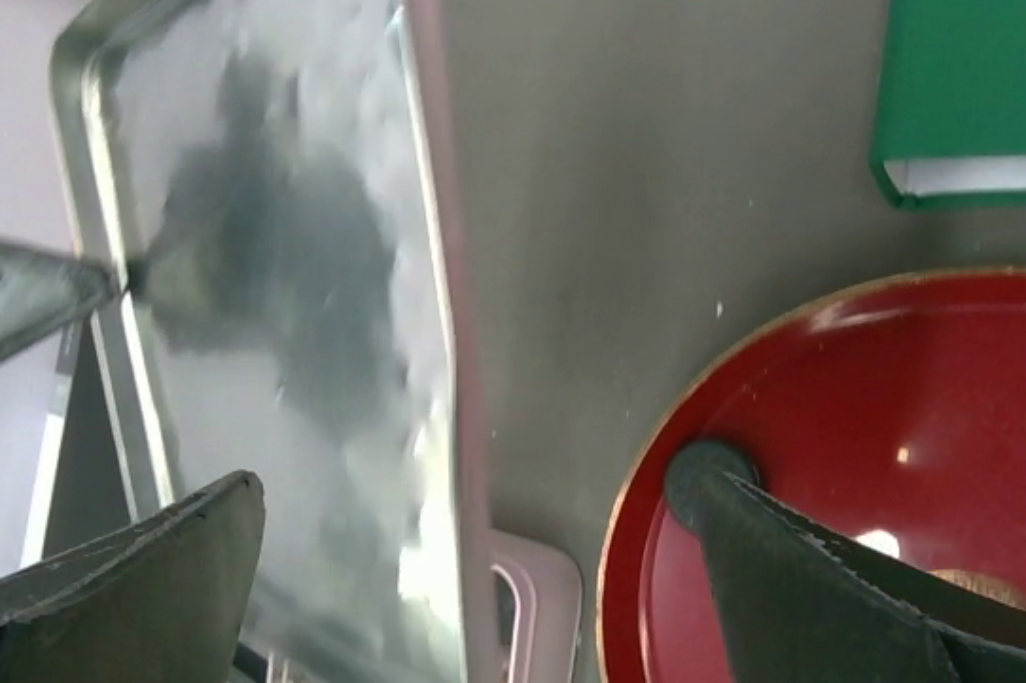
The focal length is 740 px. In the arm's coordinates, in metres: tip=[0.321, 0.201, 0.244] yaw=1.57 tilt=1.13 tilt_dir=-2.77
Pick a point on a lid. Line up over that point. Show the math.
Lid: at (252, 87)
Where the gripper would land: (794, 486)
Error right in the image ≈ -0.066 m
Error up in the image ≈ 0.103 m
Image right, in the arm's axes = (cos(yaw), sin(yaw)) = (cos(1.57), sin(1.57)) = (0.001, 1.000)
Image up, in the arm's axes = (-sin(yaw), cos(yaw)) = (-1.000, 0.001)
Move = error right × image right + error up × image up = -0.066 × (0.001, 1.000) + 0.103 × (-1.000, 0.001) = (-0.103, -0.066) m
Target = tip + move = (0.321, 0.201) + (-0.103, -0.066) = (0.218, 0.135) m
Distance to move = √((-0.103)² + (-0.066)²) = 0.122 m
Lined up already (within 0.02 m)? 0.122 ≥ 0.02, so no
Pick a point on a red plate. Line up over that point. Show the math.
Red plate: at (920, 409)
Where the gripper would land: (794, 486)
Error right in the image ≈ 0.053 m
Error up in the image ≈ 0.031 m
Image right, in the arm's axes = (cos(yaw), sin(yaw)) = (cos(1.57), sin(1.57)) = (0.001, 1.000)
Image up, in the arm's axes = (-sin(yaw), cos(yaw)) = (-1.000, 0.001)
Move = error right × image right + error up × image up = 0.053 × (0.001, 1.000) + 0.031 × (-1.000, 0.001) = (-0.031, 0.053) m
Target = tip + move = (0.321, 0.201) + (-0.031, 0.053) = (0.290, 0.254) m
Distance to move = √((-0.031)² + 0.053²) = 0.061 m
Lined up already (within 0.02 m)? 0.061 ≥ 0.02, so no
